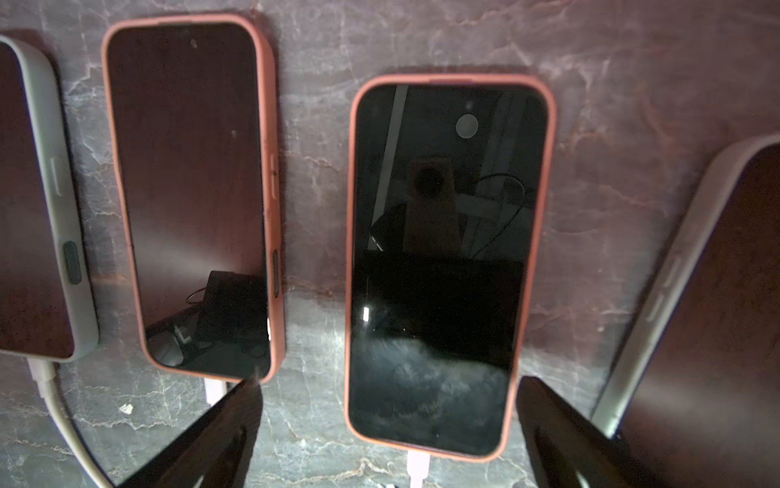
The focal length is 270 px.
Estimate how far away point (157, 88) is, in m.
0.120
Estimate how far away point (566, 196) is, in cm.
11.1
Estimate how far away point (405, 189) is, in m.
0.112
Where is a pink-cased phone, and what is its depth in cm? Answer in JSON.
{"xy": [445, 78], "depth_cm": 10.2}
